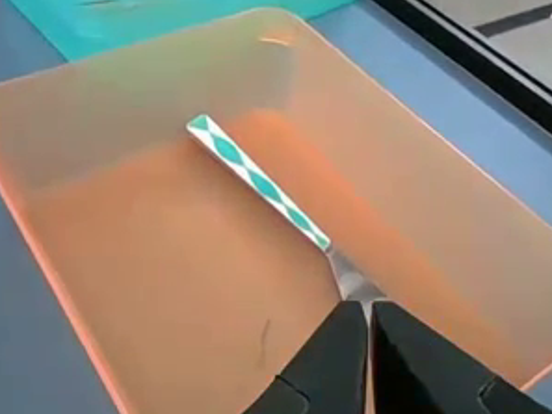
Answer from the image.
1. Estimate depth: point 335,88. Answer in centimeters. Just the number.
33.7
2. Quick one: point 12,262 nearer the lens than point 192,127?
Yep.
3. What's the depth of the silver fork located at 270,197 in this frame? Answer in centimeters. Just the number.
33.1
4. From the camera's point of view, which is nearer: point 500,8 or point 207,201?
point 207,201
5. Estimate how far from the lens point 281,242 is. Answer in centimeters. Just the number.
32.3
6. Tell me the distance from the viewpoint to point 411,173. Answer in centimeters. Just the number.
30.6
